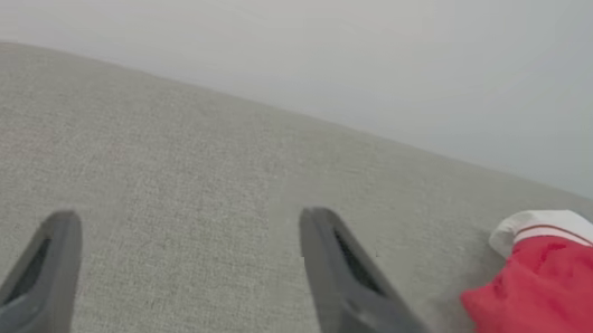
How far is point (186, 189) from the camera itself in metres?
0.324

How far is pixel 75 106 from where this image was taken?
36.9 cm

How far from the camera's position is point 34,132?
33.4 cm

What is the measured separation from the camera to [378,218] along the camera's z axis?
1.134 feet

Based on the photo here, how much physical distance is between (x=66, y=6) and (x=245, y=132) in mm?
304

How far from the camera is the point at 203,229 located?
0.986 feet

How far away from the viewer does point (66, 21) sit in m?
0.561

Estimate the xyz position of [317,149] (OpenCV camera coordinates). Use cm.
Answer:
(1.4, -1.2, 39.5)

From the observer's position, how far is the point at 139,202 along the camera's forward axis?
12.04 inches

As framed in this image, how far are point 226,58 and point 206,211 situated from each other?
12.76 inches

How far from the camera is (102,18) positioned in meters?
0.565

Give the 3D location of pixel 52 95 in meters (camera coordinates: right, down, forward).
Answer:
(-0.175, -0.051, 0.374)

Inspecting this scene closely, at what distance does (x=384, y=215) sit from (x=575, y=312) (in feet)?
0.352

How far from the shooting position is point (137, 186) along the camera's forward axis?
317 mm

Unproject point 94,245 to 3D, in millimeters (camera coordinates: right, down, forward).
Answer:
(-103, 41, 272)
